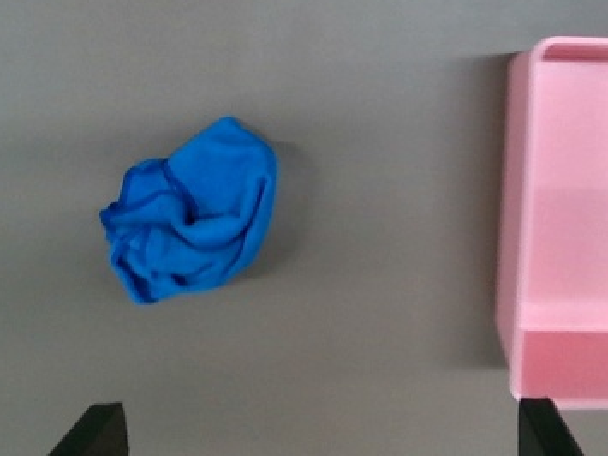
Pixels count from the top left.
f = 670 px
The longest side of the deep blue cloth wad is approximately 13.6 cm.
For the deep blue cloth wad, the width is 9.7 cm.
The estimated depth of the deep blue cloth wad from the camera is 48.2 cm.
